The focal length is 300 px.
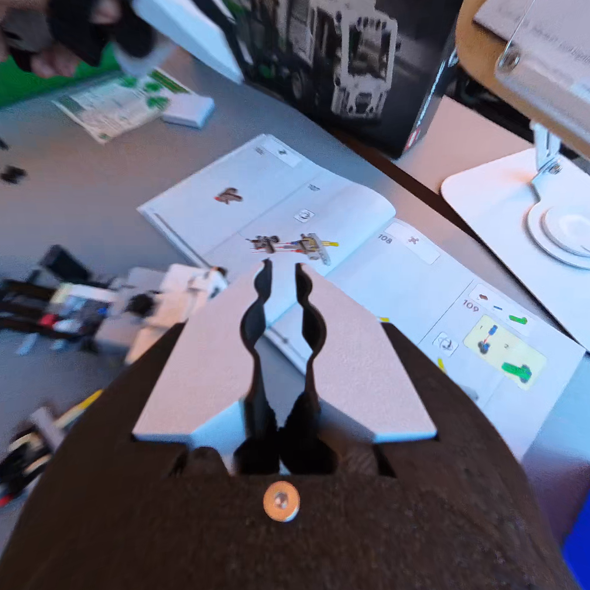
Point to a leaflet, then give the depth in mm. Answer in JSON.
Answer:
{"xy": [112, 106], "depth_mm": 377}

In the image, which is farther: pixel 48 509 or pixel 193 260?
pixel 193 260

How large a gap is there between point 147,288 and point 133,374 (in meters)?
0.126

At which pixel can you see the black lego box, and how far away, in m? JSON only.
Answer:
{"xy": [335, 37], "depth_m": 0.296}

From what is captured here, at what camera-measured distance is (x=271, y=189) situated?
1.037ft

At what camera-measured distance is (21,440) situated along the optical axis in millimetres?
190

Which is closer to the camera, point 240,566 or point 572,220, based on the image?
point 240,566

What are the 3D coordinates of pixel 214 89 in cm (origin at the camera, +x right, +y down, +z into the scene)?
(-11.1, -27.9, 40.2)

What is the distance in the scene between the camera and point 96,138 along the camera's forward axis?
34.8 centimetres

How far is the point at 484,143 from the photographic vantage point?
366 millimetres

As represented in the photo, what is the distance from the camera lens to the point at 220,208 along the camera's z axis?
11.84 inches

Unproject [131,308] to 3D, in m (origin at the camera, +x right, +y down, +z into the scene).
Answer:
(-0.096, 0.008, 0.172)

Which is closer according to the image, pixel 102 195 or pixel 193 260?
pixel 193 260

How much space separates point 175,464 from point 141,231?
28.0 centimetres

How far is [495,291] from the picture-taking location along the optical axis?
0.267m

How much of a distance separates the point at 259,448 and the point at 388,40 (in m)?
0.358

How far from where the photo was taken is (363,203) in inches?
11.16

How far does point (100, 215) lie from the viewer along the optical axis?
0.295m

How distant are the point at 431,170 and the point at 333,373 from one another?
0.341 meters
